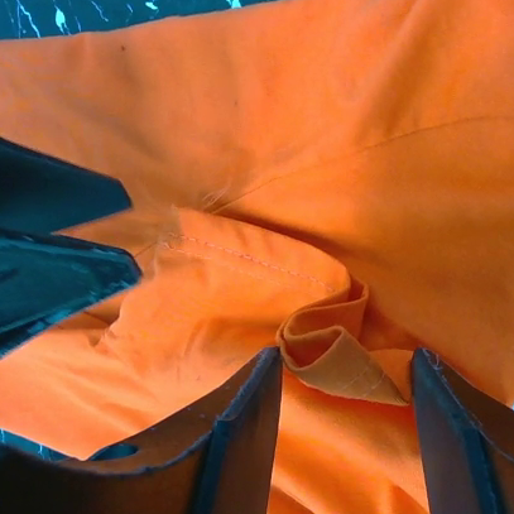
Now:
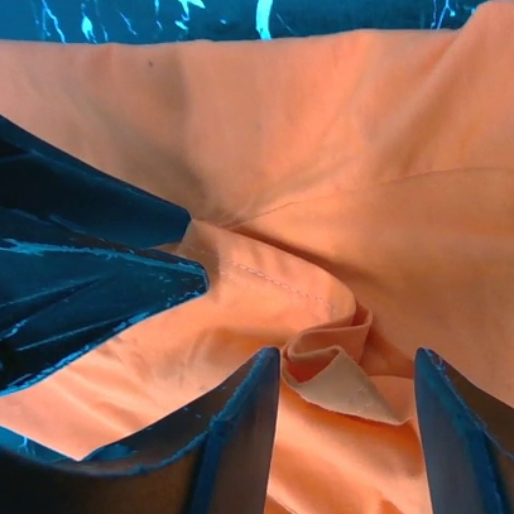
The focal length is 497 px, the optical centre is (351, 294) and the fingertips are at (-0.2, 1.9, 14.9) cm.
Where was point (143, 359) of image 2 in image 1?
[141, 355]
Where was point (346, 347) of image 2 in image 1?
[345, 326]
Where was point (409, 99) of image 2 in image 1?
[386, 51]
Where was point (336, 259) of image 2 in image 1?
[326, 234]
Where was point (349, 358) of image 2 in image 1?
[351, 338]
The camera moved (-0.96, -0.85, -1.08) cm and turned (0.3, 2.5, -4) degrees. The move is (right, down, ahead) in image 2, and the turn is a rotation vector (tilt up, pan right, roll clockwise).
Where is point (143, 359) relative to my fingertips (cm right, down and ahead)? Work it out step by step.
Match in image 1: (141, 355)
Lens distortion: small
Corrected for the turn = (141, 355) rotated by (-0.3, -2.5, 4) degrees = (111, 343)
Disparity in x = 111 − 143 = -32 px
Pixels from centre = 111 − 351 = -240 px
Depth = (focal length × move right − pixels from centre × move ahead) / disparity = (497 × (-0.96) − (-240) × (-1.08)) / (-32) = (-477.12 − 259.2) / (-32) = -736.32 / (-32) = 23.0 cm
Right of the camera = (x − centre x) × depth / focal length = (143 − 351) × 23.0 / 497 = -9.6 cm
Down from the camera = (y − centre y) × depth / focal length = (359 − 294) × 23.0 / 497 = 3.0 cm
From the fingertips = (right, down, depth) − fingertips = (-9.6, 3.0, 23.0) − (-0.2, 1.9, 14.9) = (-9.4, 1.1, 8.1) cm
Would the fingertips close on that exact spot? no
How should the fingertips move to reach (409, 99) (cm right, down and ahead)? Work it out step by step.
Match in image 1: (386, 51)
Lens distortion: small
Corrected for the turn = (386, 51) rotated by (-0.3, -2.5, 4) degrees = (381, 57)
Disparity in y = 57 − 99 = -42 px
Pixels from centre = 57 − 294 = -237 px
Depth = (focal length × move down − pixels from centre × move ahead) / disparity = (497 × (-0.85) − (-237) × (-1.08)) / (-42) = (-422.45 − 255.96) / (-42) = -678.41 / (-42) = 16.2 cm
Right of the camera = (x − centre x) × depth / focal length = (409 − 351) × 16.2 / 497 = 1.9 cm
Down from the camera = (y − centre y) × depth / focal length = (99 − 294) × 16.2 / 497 = -6.4 cm
From the fingertips = (right, down, depth) − fingertips = (1.9, -6.4, 16.2) − (-0.2, 1.9, 14.9) = (2.1, -8.3, 1.3) cm
Would the fingertips close on that exact spot? no
